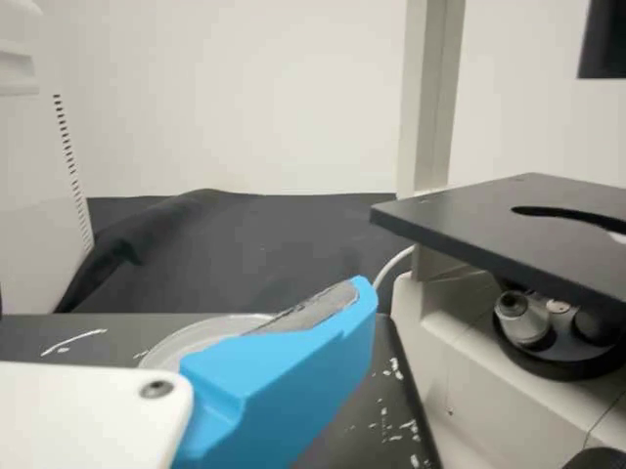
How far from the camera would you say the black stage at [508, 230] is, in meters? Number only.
0.250
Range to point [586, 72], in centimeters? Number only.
24.2
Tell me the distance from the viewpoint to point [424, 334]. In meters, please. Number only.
0.331
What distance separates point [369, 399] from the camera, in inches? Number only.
7.9
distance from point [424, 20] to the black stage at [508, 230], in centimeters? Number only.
17.9
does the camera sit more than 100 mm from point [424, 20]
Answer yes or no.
Yes
